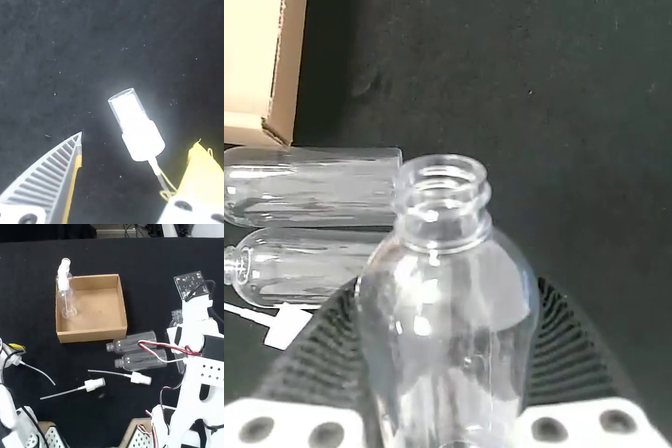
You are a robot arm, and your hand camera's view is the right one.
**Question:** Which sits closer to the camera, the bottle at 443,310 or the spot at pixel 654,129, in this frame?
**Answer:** Between the bottle at 443,310 and the spot at pixel 654,129, the one that comes first in depth is the bottle at 443,310.

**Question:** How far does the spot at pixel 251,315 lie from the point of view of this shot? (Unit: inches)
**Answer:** The spot at pixel 251,315 lies at roughly 9.6 inches from the camera.

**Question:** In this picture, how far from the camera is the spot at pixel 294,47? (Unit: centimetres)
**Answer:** The spot at pixel 294,47 appears at a camera distance of 23.4 centimetres.

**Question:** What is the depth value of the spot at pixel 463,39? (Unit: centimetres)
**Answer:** The distance between the lens and the spot at pixel 463,39 is 25.6 centimetres.

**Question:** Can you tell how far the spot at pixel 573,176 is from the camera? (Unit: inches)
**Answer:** Measured from the camera, the spot at pixel 573,176 is 10.4 inches away.

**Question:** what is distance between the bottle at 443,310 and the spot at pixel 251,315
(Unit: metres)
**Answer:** As the crow flies, the bottle at 443,310 to the spot at pixel 251,315 is 0.181 metres.

